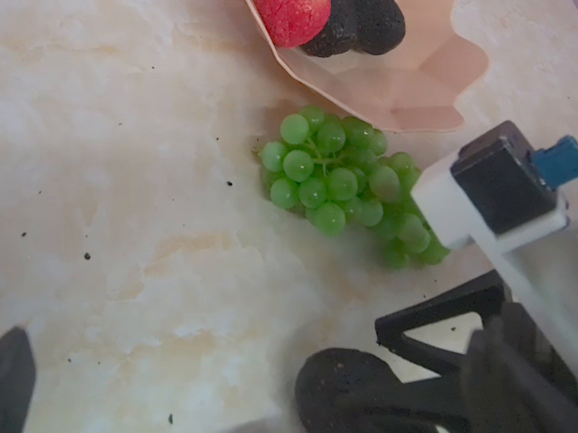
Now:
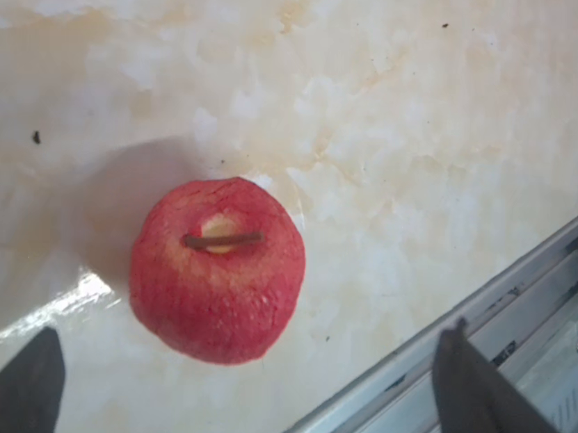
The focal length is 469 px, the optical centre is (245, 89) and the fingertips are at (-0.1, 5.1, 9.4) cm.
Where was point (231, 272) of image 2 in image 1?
out of view
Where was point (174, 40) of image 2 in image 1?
[251, 350]
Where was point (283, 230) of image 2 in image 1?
out of view
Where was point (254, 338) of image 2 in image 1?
out of view
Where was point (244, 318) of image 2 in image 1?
out of view
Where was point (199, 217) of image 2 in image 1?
out of view
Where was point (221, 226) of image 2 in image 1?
out of view
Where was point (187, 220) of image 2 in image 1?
out of view
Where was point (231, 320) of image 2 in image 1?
out of view
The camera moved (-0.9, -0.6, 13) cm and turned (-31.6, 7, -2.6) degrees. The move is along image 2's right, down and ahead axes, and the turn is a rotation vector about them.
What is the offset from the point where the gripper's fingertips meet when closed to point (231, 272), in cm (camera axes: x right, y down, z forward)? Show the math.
In image 1: out of view, so can't triangulate
Depth ≈ 12.5 cm
Right of the camera ≈ -0.4 cm
Down from the camera ≈ 4.6 cm
Offset = (right, down, depth) − fingertips = (-0.4, 4.6, 12.5) − (-0.1, 5.1, 9.4) = (-0.3, -0.5, 3.1) cm
Between the fingers? no
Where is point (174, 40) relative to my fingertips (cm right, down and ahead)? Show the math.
In image 1: (251, 350)
Lens distortion: small, but non-square pixels can throw off triangulation
Depth ≈ 17.0 cm
Right of the camera ≈ -2.6 cm
Down from the camera ≈ -1.6 cm
Offset = (right, down, depth) − fingertips = (-2.6, -1.6, 17.0) − (-0.1, 5.1, 9.4) = (-2.5, -6.7, 7.6) cm
Between the fingers? no
